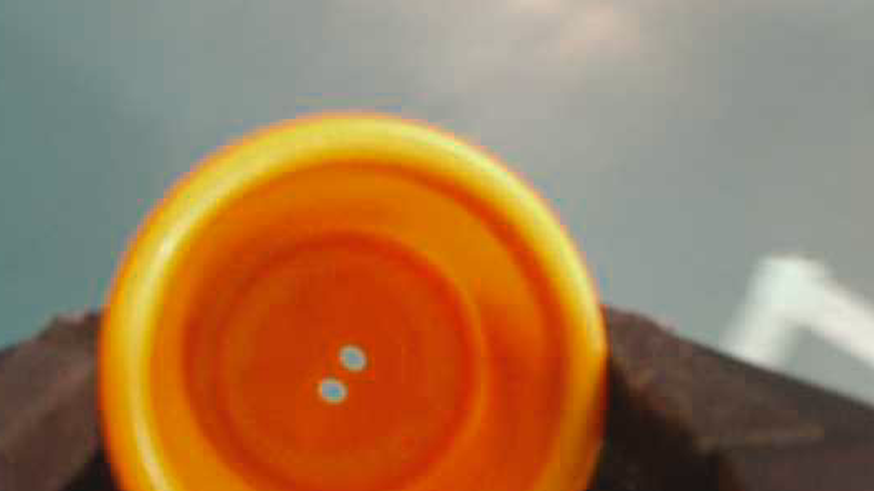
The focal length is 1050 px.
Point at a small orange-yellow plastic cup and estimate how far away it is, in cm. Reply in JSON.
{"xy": [423, 414], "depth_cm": 15.5}
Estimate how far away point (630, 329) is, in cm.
12.3
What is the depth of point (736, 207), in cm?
29.2
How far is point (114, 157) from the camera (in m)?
0.275
